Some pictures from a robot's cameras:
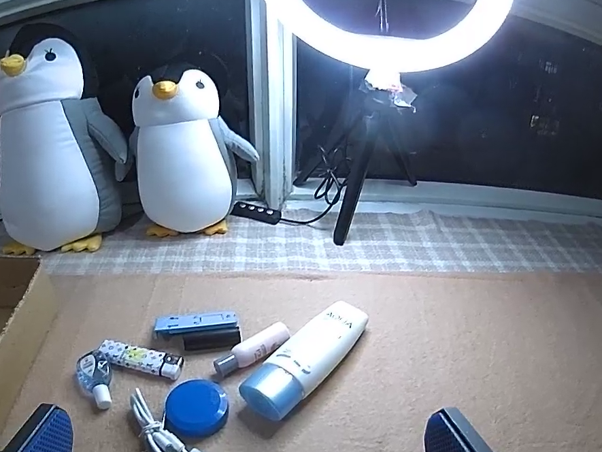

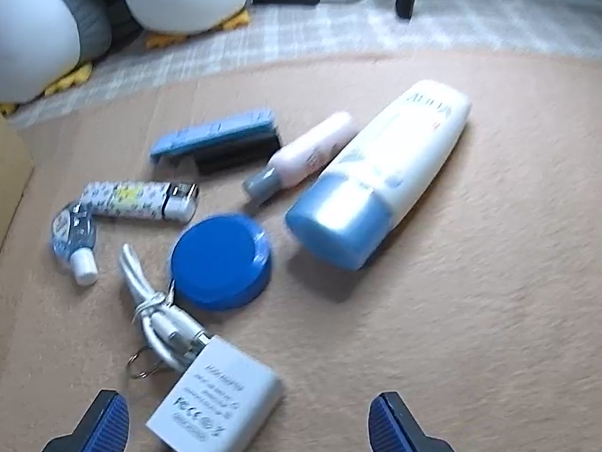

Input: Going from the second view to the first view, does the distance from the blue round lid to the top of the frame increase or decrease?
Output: Increase
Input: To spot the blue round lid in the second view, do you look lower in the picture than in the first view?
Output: No
